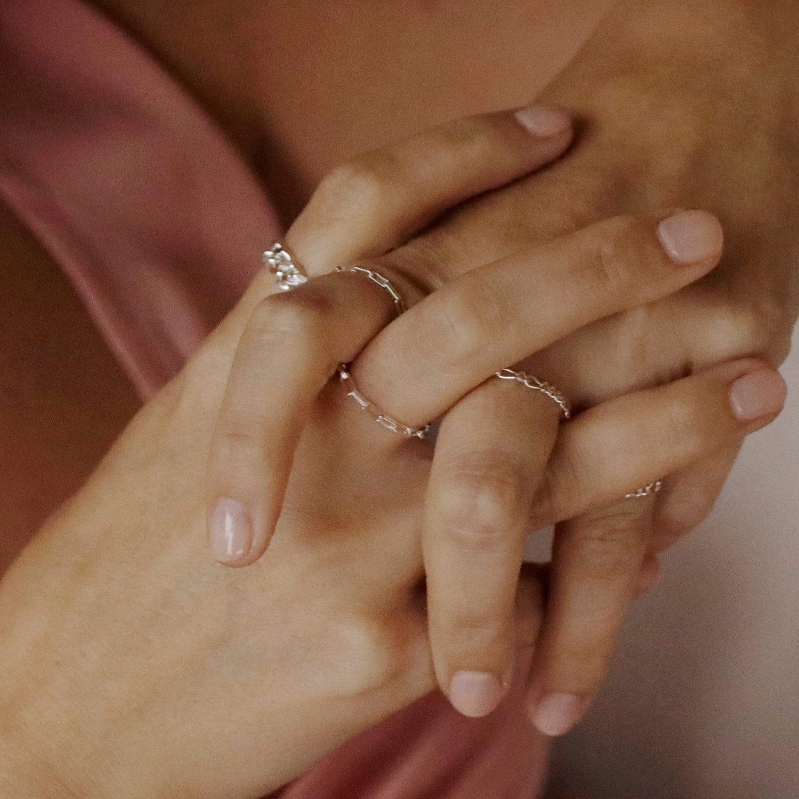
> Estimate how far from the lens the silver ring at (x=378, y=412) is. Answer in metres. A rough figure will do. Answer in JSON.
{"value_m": 0.24}
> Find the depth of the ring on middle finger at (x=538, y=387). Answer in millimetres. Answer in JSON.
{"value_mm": 241}
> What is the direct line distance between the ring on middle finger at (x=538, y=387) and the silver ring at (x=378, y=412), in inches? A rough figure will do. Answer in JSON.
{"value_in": 1}
